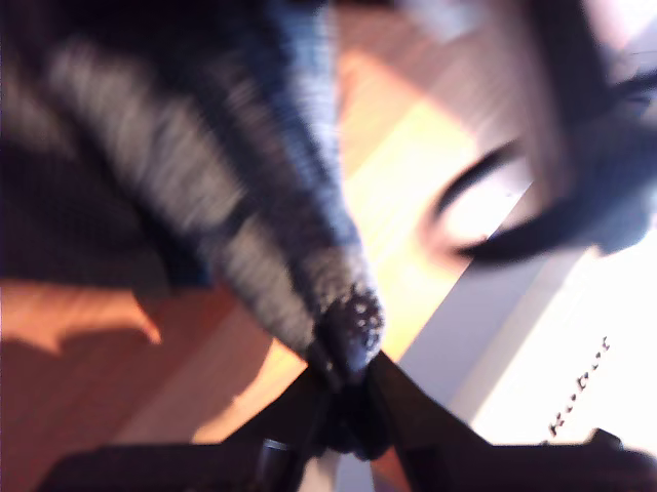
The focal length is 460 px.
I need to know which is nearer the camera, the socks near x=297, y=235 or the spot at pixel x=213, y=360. socks near x=297, y=235
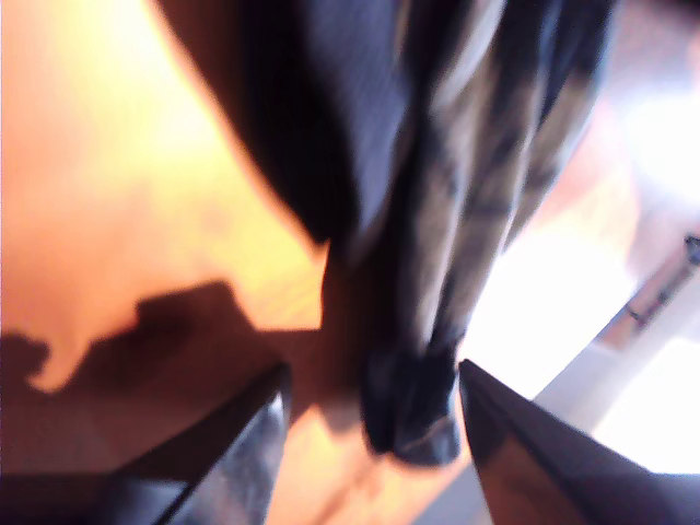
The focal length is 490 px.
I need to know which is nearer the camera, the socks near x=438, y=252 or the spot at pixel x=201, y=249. spot at pixel x=201, y=249
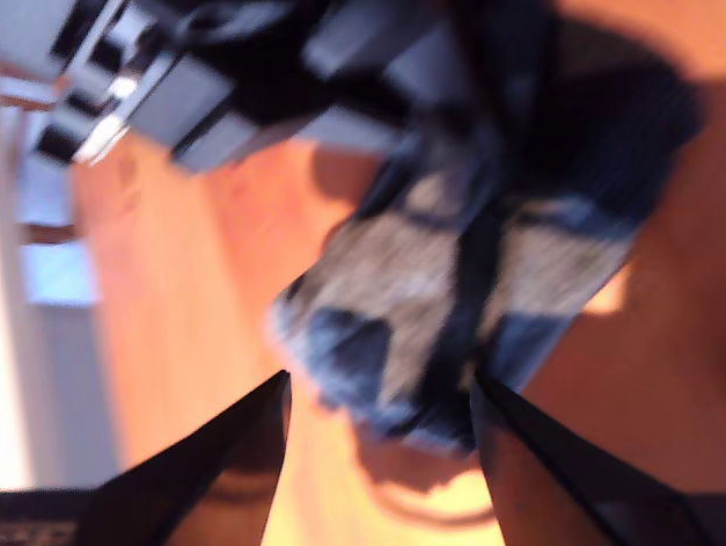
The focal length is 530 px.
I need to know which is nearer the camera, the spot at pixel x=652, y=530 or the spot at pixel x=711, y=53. spot at pixel x=652, y=530
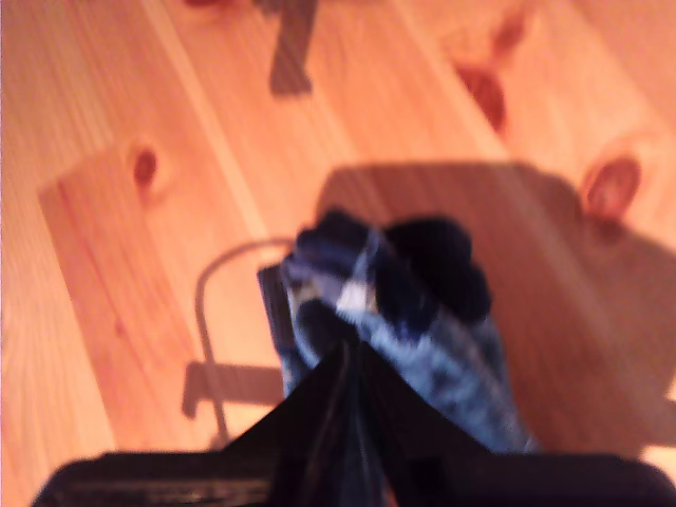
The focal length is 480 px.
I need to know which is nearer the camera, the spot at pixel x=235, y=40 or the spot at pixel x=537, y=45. spot at pixel x=537, y=45
